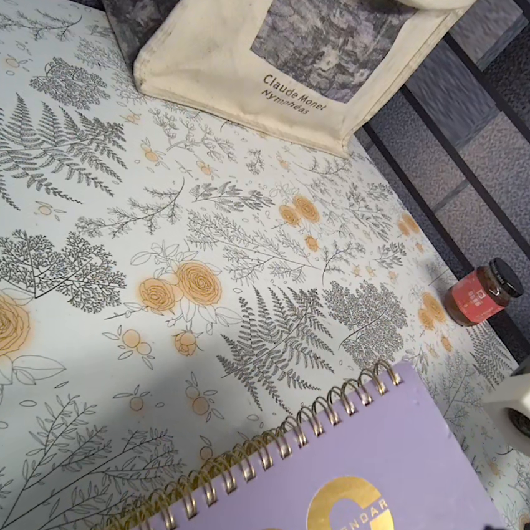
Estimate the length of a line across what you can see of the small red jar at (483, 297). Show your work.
Physical size ≈ 5.8 cm
Edge pixels: (469, 274), (494, 313)
Size in the image = √((494 - 469)² + (313 - 274)²) = 46 px
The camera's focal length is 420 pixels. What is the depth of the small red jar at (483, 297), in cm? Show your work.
Depth = focal length · physical size / size in the image = 420 · 5.8 / 46 = 53.0 cm
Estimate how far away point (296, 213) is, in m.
0.486
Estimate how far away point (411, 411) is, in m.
0.189
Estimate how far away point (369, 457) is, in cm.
17.8
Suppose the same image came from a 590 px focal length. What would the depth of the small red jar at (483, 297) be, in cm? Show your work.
Depth = focal length · physical size / size in the image = 590 · 5.8 / 46 = 74.4 cm
